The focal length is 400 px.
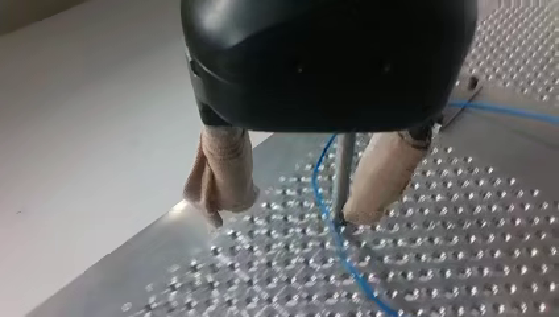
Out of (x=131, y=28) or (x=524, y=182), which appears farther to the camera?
(x=131, y=28)

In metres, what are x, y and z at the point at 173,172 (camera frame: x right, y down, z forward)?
(-0.103, 0.001, 0.374)

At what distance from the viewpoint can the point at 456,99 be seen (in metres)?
0.432

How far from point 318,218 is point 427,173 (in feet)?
0.375

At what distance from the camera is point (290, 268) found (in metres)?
0.300

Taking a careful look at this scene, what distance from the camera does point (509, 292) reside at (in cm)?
28.4

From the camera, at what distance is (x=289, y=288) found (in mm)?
288

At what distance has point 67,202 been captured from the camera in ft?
1.149

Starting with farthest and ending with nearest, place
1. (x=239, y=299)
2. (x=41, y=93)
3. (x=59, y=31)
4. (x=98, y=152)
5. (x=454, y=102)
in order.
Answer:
(x=59, y=31), (x=41, y=93), (x=454, y=102), (x=98, y=152), (x=239, y=299)

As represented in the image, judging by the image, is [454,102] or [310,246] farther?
[454,102]

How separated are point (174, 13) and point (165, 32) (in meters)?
0.057

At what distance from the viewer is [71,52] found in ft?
1.773

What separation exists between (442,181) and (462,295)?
0.357 ft

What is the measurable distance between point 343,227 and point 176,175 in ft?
0.527

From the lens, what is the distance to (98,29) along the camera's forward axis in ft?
1.918

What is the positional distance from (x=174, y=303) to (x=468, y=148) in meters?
0.295

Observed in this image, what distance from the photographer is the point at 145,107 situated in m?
0.448

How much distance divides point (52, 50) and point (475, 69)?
0.546m

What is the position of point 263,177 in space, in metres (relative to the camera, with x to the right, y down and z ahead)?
(-0.019, 0.006, 0.365)

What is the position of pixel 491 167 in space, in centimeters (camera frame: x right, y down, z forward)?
(18.8, -0.3, 36.6)

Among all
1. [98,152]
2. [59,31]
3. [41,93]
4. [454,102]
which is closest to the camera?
[98,152]

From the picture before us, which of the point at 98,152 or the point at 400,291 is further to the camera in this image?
the point at 98,152

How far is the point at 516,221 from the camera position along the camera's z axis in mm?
327
